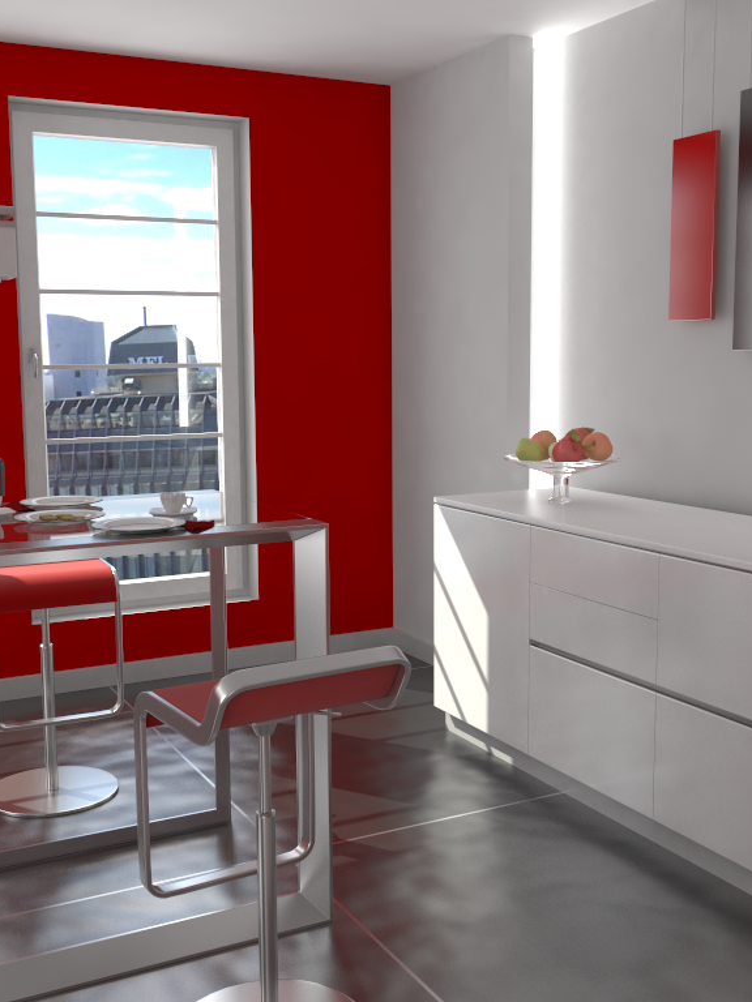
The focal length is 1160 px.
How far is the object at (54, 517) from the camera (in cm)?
281.1
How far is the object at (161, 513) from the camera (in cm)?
289.9
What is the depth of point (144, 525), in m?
2.663
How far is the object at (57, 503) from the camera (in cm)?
309.9
